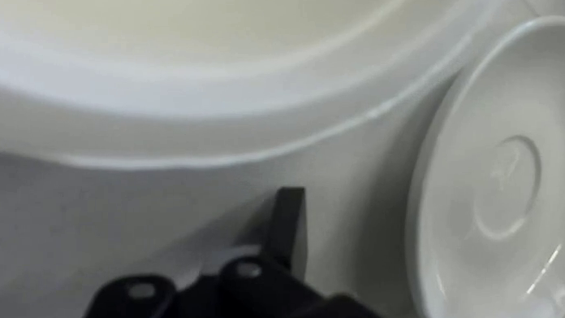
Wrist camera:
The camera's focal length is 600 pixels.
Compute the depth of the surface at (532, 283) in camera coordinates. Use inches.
About 8.3 in
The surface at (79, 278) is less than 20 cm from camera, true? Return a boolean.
True
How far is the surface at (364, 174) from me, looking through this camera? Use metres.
About 0.171 m
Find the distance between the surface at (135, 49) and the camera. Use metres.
About 0.083 m
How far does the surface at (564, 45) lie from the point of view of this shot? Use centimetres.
About 18.7 cm
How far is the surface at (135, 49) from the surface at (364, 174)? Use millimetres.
About 100 mm
